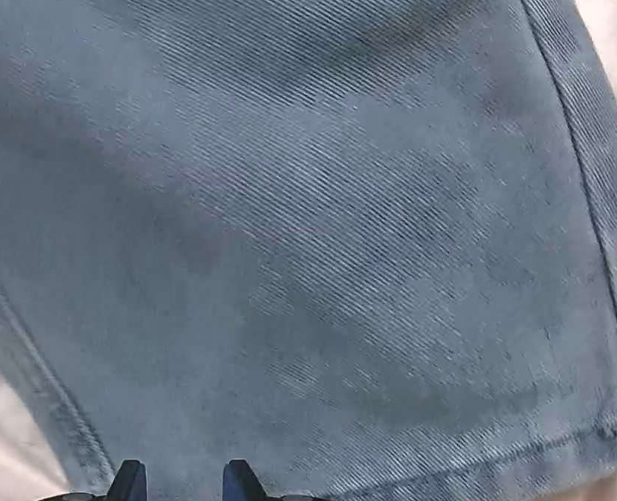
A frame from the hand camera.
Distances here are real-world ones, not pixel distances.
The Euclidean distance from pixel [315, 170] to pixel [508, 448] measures 0.110 m.
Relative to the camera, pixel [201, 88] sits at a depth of 0.148 m.
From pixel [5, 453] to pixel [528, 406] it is 0.209 m.
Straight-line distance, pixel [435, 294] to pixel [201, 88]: 0.089 m.
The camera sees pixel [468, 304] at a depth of 0.163 m.
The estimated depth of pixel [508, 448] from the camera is 0.170 m.
